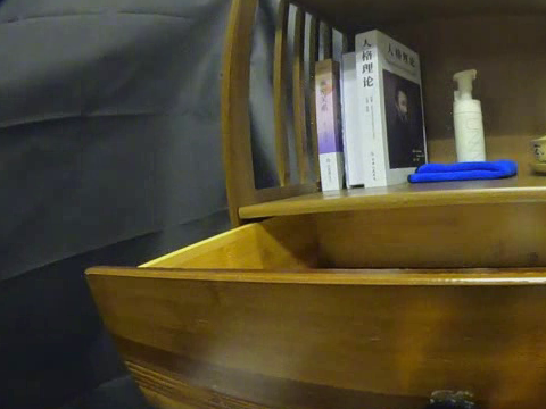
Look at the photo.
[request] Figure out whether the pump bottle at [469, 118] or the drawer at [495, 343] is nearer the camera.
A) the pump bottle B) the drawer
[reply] B
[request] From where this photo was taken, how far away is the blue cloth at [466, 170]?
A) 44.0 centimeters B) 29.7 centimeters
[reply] A
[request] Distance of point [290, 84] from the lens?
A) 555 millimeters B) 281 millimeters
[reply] A
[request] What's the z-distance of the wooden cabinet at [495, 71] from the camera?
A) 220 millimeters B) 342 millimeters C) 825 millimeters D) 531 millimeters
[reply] D
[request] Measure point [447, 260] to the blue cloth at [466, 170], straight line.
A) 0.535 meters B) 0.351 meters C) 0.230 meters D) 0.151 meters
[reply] D
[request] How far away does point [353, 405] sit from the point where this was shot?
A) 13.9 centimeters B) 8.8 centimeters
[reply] A
